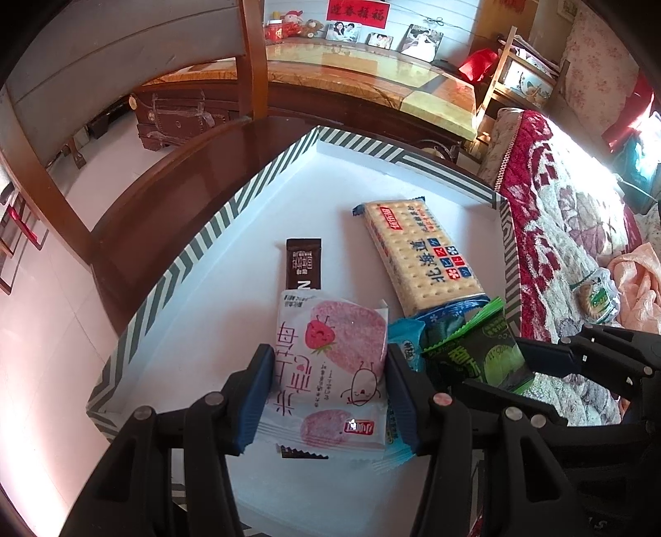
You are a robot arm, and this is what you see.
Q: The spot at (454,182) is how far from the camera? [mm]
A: Close to 226mm.
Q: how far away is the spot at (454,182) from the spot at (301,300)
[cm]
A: Roughly 21.2cm in a straight line.
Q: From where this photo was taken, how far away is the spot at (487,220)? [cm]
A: Around 23.3cm.
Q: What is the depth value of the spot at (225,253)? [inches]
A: 7.2in from the camera.
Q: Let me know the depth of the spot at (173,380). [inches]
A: 5.2in or so.
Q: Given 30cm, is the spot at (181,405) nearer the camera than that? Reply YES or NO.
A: YES
